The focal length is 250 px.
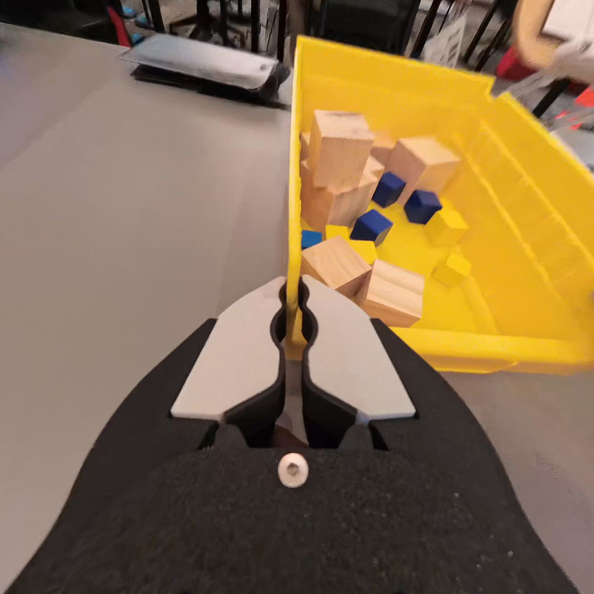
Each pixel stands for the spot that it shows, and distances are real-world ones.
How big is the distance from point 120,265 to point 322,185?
6.87 inches

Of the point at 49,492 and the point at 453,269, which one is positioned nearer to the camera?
the point at 49,492

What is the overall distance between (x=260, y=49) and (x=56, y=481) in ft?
9.560

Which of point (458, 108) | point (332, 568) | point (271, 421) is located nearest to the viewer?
point (332, 568)

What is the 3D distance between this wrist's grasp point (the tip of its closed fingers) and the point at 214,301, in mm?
82

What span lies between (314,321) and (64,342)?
17.3 centimetres

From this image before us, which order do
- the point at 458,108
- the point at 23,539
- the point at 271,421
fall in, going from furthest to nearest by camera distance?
the point at 458,108 → the point at 23,539 → the point at 271,421

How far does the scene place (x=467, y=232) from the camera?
260 millimetres

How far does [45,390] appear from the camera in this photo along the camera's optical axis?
0.480 ft

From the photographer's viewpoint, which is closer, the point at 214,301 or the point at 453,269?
the point at 214,301

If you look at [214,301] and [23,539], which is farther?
[214,301]

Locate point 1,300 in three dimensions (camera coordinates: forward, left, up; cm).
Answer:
(17.0, 20.1, -0.2)

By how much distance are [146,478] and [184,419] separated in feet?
0.049

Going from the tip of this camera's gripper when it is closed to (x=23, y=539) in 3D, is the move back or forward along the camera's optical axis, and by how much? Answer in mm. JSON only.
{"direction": "back", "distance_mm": 28}

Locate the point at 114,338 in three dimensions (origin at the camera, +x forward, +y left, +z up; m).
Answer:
(0.168, 0.123, -0.028)

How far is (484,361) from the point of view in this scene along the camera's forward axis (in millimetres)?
147

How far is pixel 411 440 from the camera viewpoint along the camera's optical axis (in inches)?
2.26

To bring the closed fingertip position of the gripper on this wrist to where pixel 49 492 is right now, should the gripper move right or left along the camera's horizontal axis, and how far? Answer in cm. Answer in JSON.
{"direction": "left", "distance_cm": 12.2}

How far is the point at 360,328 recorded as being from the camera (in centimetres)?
9.0

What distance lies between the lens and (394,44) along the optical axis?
131.3cm

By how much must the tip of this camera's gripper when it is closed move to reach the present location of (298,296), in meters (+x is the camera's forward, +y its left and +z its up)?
(-0.021, -0.002, -0.009)

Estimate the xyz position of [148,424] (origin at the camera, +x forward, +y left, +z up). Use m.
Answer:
(0.061, 0.036, -0.031)

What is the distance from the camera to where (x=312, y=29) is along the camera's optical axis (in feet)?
4.317

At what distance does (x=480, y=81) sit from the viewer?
257mm

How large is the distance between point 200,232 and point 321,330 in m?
0.184

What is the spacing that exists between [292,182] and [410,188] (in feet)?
0.640

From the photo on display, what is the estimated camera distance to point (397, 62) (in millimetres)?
250
